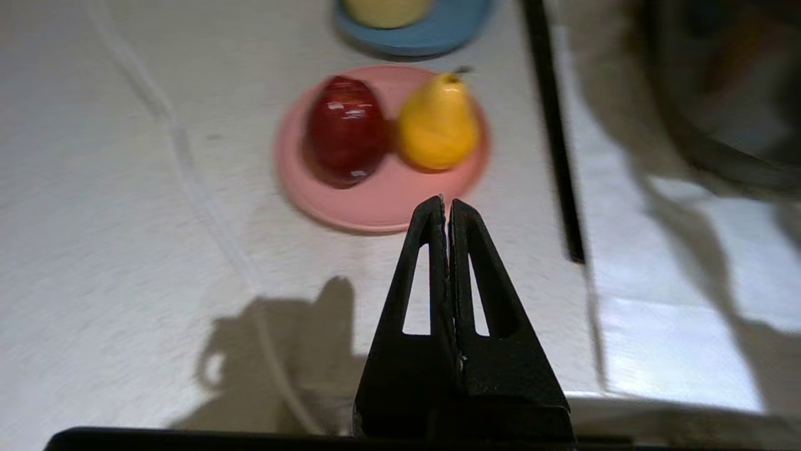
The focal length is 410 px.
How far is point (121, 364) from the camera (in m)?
0.28
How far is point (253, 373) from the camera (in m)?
0.28
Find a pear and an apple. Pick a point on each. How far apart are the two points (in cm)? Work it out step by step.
Pear: pixel (438, 124), depth: about 32.1 cm
Apple: pixel (346, 126), depth: about 30.6 cm
Difference in the image plane: about 7.1 cm
Depth difference = 32.1 - 30.6 = 1.5 cm
Straight-line distance = sqrt(difference in the image plane^2 + depth difference^2) = sqrt(7.1^2 + 1.5^2) = 7.3 cm
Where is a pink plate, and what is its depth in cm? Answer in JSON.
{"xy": [371, 207], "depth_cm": 34.1}
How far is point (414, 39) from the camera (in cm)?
43.8
